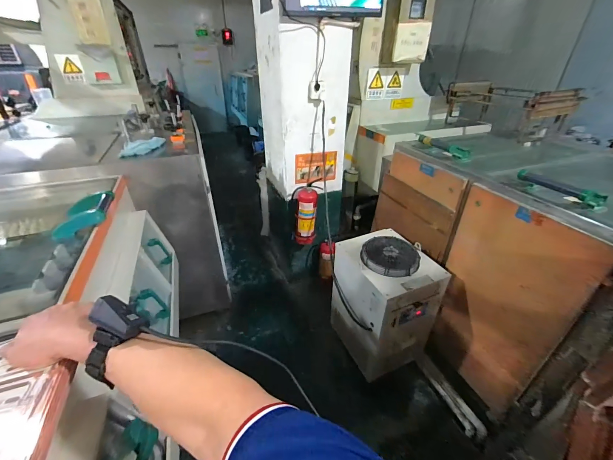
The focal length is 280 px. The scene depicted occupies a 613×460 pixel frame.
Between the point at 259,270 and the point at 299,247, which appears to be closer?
the point at 299,247

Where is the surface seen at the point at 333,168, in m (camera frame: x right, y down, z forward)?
(0.185, -0.425, 1.939)

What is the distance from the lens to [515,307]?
128.5cm

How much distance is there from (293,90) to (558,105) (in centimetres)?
150.7

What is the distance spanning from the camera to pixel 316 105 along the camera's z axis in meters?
1.678

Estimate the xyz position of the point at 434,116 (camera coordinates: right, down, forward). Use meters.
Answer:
(1.086, -0.963, 2.366)

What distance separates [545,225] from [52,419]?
139.0 centimetres

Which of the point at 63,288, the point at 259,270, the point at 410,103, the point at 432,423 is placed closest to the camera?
the point at 63,288

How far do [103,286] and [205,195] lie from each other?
0.774m

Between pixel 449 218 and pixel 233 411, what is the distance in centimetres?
136.8

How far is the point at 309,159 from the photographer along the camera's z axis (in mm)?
1841

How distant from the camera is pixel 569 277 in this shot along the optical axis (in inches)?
40.37

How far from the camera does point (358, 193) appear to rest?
2423 mm

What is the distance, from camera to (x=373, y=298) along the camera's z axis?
52.20 inches

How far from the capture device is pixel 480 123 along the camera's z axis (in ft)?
6.781

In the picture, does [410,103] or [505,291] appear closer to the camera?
[505,291]

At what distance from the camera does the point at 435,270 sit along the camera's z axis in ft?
4.432

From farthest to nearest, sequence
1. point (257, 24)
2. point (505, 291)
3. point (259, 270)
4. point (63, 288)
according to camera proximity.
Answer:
point (259, 270), point (257, 24), point (505, 291), point (63, 288)

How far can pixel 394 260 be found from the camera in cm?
139.2

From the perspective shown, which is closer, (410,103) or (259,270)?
(410,103)

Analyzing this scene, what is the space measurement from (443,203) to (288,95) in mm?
1041

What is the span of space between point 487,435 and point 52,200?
257.2 centimetres

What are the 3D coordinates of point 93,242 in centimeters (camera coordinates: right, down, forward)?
(-65.8, 4.0, 85.8)
